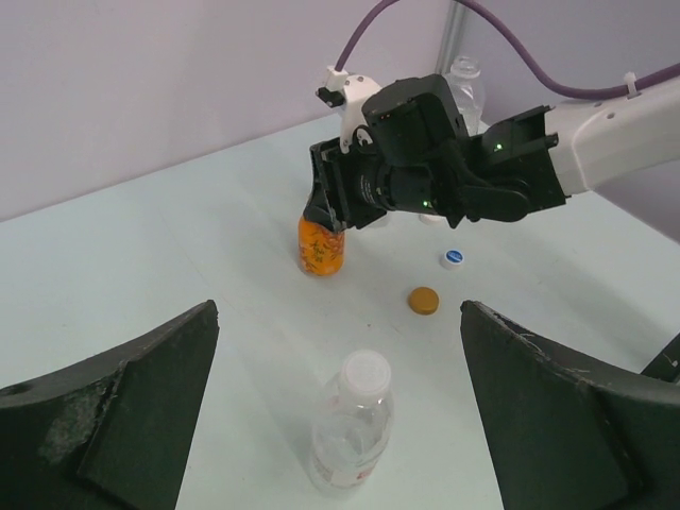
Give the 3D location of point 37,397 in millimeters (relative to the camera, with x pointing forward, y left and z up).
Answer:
(65, 48, -22)

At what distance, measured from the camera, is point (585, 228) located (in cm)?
69.2

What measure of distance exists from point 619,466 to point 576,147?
293 mm

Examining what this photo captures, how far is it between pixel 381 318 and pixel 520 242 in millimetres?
276

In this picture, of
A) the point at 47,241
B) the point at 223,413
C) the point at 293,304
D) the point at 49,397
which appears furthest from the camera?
the point at 47,241

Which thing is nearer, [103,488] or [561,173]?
[103,488]

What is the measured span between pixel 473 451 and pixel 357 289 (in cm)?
24.4

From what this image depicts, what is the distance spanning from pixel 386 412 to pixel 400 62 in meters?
0.832

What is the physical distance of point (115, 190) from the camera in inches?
26.78

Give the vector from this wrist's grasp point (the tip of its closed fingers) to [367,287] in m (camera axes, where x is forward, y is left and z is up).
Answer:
(0.434, -0.035, -0.023)

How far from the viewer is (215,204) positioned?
67.5cm

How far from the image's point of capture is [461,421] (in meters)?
0.468

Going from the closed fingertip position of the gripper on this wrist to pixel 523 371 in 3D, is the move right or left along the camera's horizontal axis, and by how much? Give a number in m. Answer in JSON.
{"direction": "right", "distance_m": 0.044}

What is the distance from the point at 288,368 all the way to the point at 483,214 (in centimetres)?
29.0

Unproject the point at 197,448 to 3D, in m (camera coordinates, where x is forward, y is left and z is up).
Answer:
(0.431, 0.153, -0.199)

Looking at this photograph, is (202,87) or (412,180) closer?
(412,180)

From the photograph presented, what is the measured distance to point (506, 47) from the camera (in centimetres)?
86.6

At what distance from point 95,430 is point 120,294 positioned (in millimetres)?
537

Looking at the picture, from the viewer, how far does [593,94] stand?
1.020 feet

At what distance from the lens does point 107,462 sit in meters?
0.080

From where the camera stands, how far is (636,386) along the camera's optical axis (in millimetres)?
73

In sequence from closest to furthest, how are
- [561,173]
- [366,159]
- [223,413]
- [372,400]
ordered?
[372,400] < [561,173] < [366,159] < [223,413]

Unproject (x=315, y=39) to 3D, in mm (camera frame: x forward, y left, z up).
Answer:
(752, 52, 398)

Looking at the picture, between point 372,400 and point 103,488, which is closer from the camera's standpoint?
point 103,488

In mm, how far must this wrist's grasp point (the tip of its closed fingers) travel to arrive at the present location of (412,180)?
247

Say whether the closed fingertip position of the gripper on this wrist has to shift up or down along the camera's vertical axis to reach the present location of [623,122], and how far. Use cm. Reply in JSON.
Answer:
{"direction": "up", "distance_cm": 11.1}

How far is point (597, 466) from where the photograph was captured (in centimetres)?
7.0
